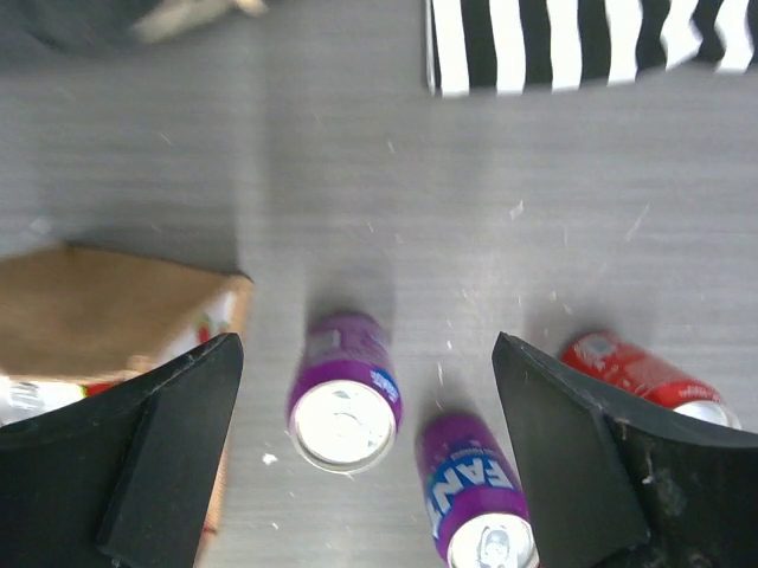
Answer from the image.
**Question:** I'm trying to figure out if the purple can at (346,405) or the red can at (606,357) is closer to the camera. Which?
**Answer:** the purple can

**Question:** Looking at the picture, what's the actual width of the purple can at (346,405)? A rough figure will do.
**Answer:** 6 centimeters

